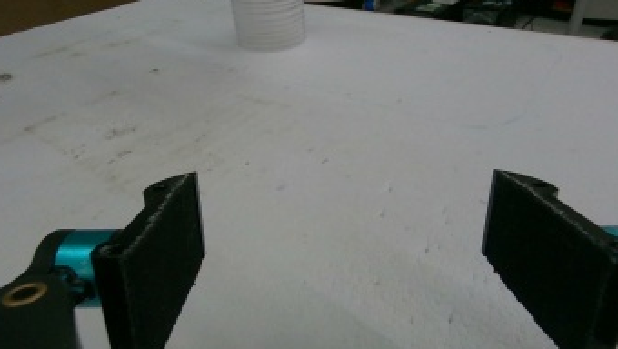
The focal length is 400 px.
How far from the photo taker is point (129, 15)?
0.545m

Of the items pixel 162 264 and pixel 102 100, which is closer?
pixel 162 264

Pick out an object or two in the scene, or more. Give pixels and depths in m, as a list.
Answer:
- ribbed white column (268, 6): 0.355 m

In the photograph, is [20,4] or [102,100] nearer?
[102,100]

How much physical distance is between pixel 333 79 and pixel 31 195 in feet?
0.722

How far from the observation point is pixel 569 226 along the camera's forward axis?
7.4 cm

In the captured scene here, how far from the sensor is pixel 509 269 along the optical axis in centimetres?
9.3

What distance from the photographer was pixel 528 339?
133mm

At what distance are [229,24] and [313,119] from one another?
0.869ft

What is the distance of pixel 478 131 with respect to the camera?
23.9 cm

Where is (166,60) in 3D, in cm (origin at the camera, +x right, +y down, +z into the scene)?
(-13.9, -11.0, 38.0)

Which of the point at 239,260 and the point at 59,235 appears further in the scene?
the point at 239,260

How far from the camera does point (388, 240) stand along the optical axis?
0.567 ft

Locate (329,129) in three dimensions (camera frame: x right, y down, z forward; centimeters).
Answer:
(1.3, -2.8, 25.2)

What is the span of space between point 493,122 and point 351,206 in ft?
0.385

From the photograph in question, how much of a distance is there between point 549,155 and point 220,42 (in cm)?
32.5

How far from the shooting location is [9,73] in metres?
0.383

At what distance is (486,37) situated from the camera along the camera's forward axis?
367 mm
